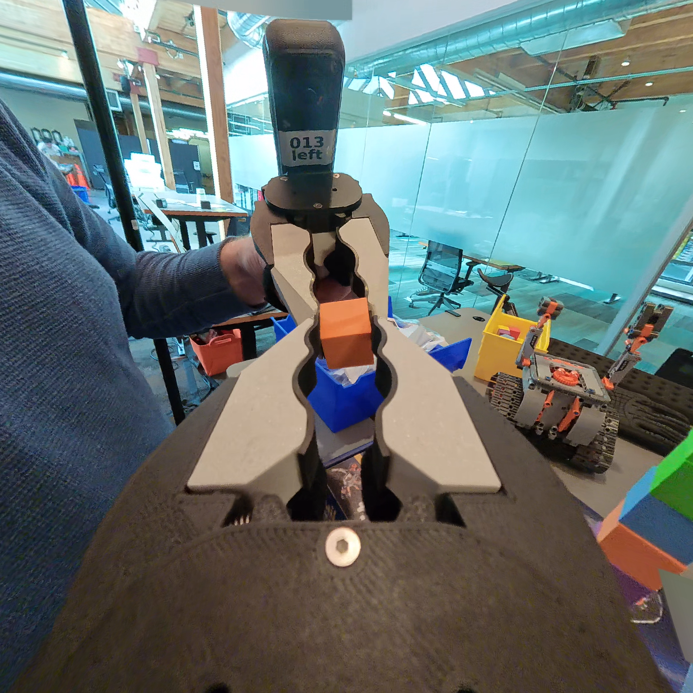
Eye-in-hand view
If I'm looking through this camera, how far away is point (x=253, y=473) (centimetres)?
6.5 cm
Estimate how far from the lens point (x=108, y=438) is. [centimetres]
18.9 cm
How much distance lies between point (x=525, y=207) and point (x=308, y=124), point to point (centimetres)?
246.0 cm
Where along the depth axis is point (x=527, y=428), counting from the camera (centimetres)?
41.2 cm
